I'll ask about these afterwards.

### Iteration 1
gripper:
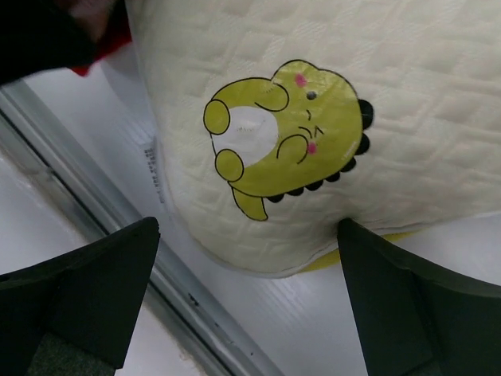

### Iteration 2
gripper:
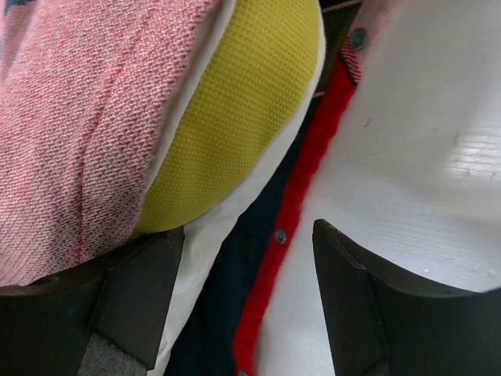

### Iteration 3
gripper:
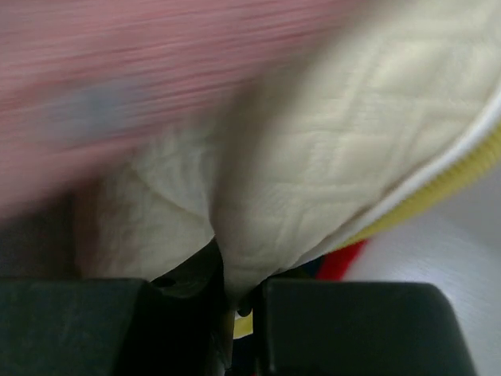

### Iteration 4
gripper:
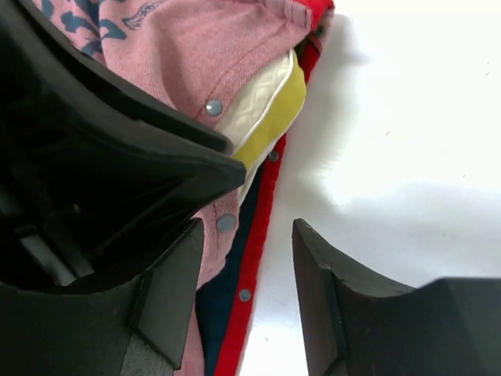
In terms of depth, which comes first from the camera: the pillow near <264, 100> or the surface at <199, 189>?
surface at <199, 189>

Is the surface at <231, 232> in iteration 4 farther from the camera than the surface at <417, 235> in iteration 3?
yes

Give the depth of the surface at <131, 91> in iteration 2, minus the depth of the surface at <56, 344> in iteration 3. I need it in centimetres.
6.6

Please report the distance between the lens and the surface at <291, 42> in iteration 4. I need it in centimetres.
23.7

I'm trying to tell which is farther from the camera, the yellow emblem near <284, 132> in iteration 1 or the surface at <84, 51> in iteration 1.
surface at <84, 51> in iteration 1

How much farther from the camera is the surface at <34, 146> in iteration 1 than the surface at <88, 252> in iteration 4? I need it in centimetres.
13.4

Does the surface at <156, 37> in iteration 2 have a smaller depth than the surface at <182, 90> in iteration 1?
yes

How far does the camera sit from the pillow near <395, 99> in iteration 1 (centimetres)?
11.1

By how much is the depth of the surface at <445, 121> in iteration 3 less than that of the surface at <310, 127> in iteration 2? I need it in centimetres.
6.2

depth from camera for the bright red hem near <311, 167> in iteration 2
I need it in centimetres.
20.4

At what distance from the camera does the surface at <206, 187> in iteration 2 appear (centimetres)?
11.9

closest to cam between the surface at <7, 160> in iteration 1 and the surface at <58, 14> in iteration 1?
surface at <58, 14> in iteration 1

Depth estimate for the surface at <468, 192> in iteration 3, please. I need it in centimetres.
14.9

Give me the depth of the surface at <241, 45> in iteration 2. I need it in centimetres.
10.4

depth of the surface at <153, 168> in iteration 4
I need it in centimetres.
10.7

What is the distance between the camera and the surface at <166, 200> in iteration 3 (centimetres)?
13.1

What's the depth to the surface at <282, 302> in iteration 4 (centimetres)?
27.9

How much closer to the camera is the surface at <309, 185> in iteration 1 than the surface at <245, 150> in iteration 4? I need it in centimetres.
11.2

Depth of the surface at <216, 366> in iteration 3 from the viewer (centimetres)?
7.6

